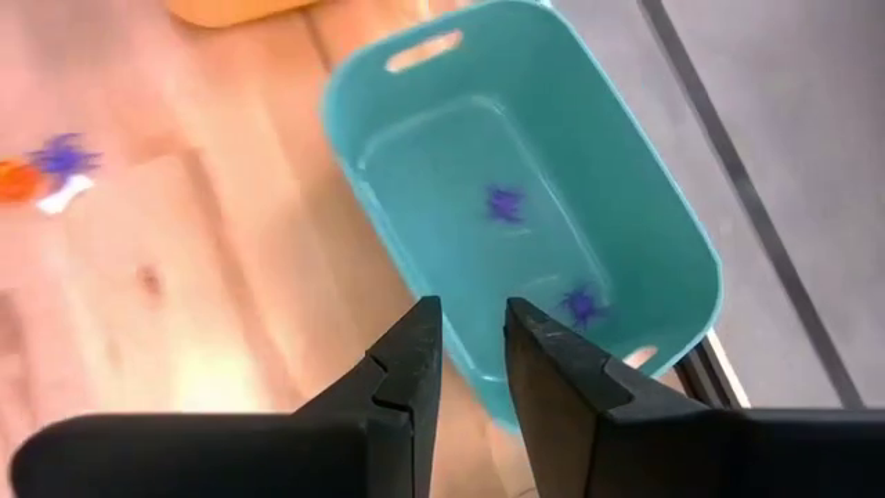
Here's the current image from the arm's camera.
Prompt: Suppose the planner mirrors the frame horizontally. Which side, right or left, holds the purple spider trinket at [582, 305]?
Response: left

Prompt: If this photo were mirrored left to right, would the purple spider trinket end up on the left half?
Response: yes

